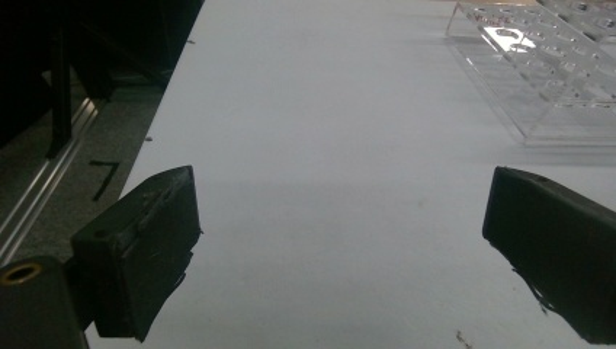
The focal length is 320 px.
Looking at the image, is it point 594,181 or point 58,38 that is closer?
point 594,181

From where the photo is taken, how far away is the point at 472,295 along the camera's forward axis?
0.14 metres

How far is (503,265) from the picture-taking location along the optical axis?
14.6cm

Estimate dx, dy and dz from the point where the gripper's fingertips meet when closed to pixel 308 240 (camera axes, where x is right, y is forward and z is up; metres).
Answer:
(-0.009, 0.037, -0.029)

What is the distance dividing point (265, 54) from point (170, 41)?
105.2 centimetres

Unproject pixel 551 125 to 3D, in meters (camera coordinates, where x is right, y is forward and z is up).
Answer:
(0.161, 0.207, 0.032)

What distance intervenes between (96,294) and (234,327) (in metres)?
0.07

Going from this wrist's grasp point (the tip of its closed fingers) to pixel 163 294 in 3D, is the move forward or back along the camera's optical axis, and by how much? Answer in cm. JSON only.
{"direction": "back", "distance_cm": 3.9}

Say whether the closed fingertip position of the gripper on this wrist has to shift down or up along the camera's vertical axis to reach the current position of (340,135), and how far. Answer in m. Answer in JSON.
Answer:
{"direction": "up", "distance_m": 0.026}

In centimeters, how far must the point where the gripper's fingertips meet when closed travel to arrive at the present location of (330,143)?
8.6

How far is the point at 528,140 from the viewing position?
204 mm

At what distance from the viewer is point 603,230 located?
64 mm

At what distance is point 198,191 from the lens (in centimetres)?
16.3

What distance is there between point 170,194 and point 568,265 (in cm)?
9.4

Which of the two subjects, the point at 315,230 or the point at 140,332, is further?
the point at 315,230

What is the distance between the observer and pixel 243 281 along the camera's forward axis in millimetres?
133

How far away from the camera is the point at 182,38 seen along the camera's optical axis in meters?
1.17

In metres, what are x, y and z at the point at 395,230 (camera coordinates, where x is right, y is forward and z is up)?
(0.043, 0.155, -0.027)

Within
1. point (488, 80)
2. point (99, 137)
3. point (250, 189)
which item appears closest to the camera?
point (250, 189)

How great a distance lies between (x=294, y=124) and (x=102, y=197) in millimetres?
902

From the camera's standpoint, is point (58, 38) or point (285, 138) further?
point (58, 38)

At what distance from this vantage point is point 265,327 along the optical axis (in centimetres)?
12.1

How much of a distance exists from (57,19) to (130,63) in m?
0.24

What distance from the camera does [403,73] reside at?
0.844 feet

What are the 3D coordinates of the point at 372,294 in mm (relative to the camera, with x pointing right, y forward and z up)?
(27, 133, -50)

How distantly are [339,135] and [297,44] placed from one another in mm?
125

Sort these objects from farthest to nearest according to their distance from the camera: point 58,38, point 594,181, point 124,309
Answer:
point 58,38
point 594,181
point 124,309
